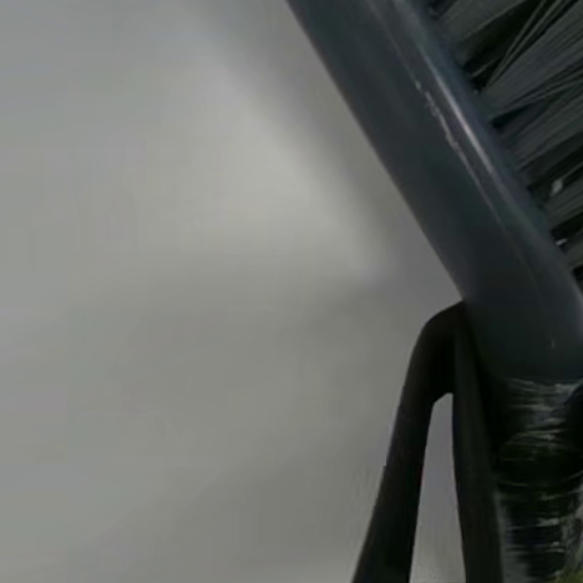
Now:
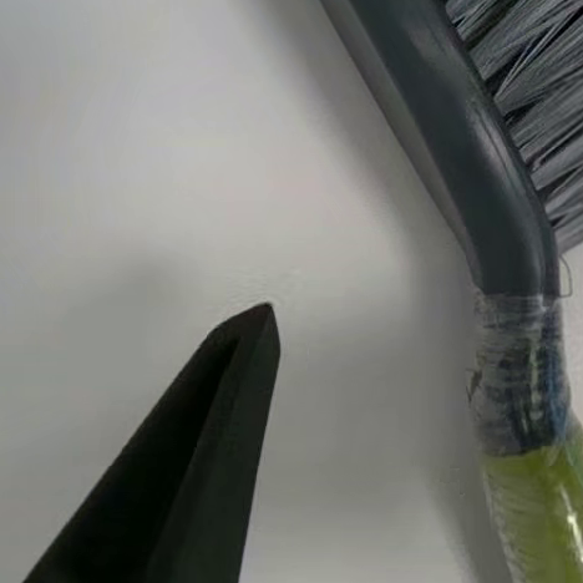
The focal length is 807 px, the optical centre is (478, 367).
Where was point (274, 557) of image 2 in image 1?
out of view
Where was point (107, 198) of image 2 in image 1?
out of view
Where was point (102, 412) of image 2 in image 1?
out of view
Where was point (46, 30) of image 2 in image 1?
out of view
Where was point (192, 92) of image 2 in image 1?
out of view
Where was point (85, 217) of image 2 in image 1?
out of view
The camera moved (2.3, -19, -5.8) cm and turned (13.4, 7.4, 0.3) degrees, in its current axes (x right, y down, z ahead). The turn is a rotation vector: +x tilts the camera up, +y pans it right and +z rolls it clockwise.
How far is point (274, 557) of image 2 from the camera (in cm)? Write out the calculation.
In image 1: out of view, so can't triangulate
Depth ≈ 18.6 cm
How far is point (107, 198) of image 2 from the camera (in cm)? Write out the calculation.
In image 1: out of view, so can't triangulate
Depth ≈ 18.2 cm
